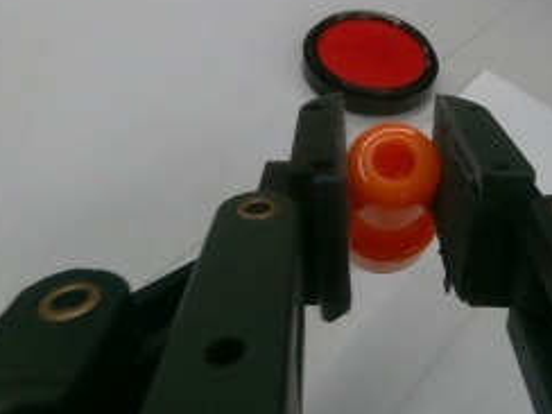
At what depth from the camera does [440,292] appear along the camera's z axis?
179 millimetres

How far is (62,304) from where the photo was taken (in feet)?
0.219

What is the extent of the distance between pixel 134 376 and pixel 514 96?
0.239 metres

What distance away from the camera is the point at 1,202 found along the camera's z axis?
19.9 cm

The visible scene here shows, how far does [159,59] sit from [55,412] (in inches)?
8.67

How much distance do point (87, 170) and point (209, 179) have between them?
0.048 metres

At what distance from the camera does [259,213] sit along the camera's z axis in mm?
81

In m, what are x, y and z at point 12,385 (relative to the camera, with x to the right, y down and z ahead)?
(-0.025, 0.017, 0.054)

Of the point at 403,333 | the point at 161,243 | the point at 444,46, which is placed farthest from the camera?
the point at 444,46

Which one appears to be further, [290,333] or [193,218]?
[193,218]

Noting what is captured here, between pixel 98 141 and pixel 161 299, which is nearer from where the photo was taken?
pixel 161 299

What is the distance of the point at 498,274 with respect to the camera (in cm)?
8.3

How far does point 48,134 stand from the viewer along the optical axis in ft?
0.718

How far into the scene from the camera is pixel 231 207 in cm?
8.0

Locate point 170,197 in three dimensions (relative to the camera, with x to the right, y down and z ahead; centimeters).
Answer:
(-4.0, -0.4, 20.2)

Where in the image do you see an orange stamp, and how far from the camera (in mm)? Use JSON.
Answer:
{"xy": [392, 170], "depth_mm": 104}

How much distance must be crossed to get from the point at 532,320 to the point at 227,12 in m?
0.243

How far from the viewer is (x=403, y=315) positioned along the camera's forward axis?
0.571 ft
